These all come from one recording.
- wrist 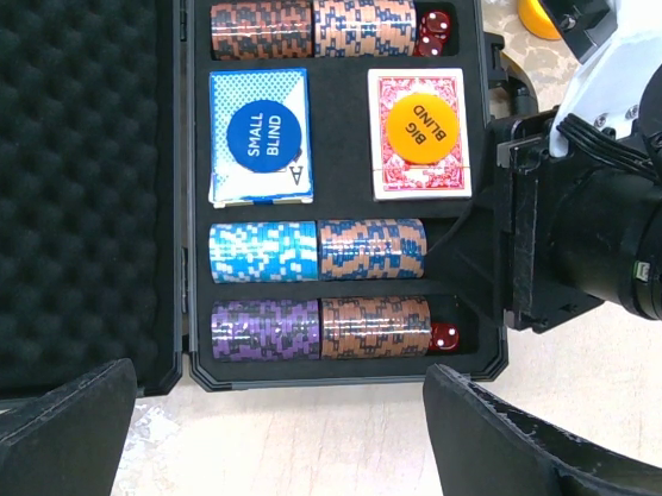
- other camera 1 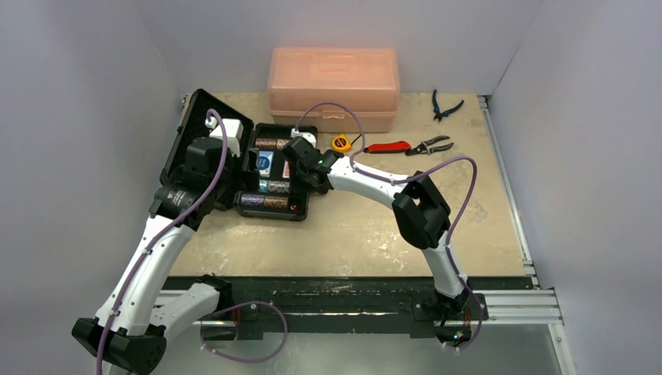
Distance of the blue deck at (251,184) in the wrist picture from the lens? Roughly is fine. 336 mm
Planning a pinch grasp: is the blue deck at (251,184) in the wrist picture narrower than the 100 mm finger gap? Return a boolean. True
